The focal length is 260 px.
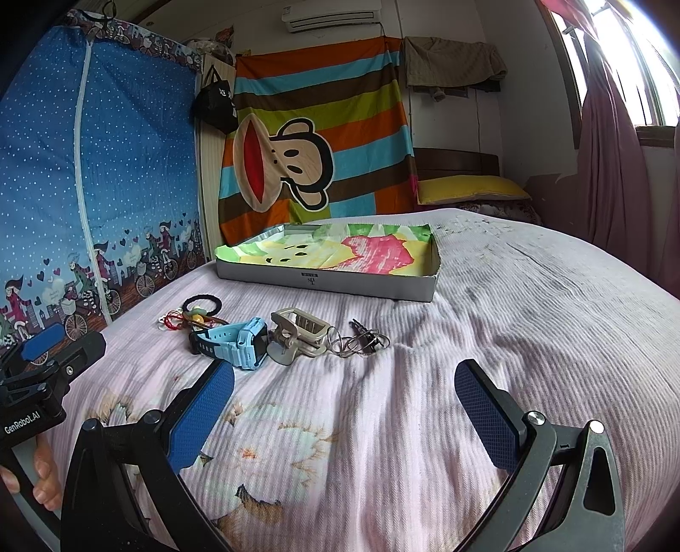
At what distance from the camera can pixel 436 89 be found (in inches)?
53.49

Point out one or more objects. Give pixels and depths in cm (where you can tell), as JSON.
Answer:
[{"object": "beige watch", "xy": [298, 333], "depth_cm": 23.8}, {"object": "hair tie", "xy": [202, 304]}, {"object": "blue watch", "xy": [238, 342], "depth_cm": 21.2}]

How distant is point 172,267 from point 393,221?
972mm

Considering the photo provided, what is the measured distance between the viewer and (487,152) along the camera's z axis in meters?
1.51

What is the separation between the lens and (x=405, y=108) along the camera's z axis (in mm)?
1531

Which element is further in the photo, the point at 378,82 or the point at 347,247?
the point at 378,82

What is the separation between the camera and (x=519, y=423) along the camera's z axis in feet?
0.19

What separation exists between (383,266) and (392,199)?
1.22 metres

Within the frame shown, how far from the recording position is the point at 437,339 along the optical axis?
0.779 ft

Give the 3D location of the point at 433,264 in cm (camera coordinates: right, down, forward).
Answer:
(14.7, -3.6, 40.2)

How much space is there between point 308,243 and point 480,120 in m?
1.82

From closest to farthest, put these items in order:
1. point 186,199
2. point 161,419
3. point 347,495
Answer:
point 161,419 → point 347,495 → point 186,199

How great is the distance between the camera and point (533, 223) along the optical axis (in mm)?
1133

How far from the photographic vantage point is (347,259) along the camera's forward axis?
464 mm

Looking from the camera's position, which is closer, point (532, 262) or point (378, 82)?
point (532, 262)

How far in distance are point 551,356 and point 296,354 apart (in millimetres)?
235

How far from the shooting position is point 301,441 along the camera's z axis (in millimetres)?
141

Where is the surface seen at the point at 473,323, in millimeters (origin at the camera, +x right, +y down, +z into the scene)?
(140, 39, 252)
